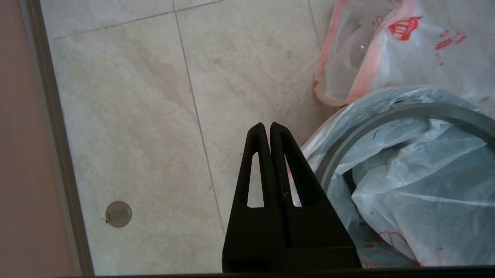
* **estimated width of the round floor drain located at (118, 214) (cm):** 6
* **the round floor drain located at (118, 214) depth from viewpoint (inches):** 23
